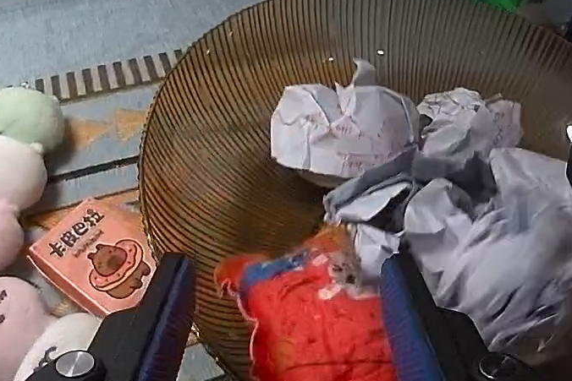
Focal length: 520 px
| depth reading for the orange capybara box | 20.1 cm |
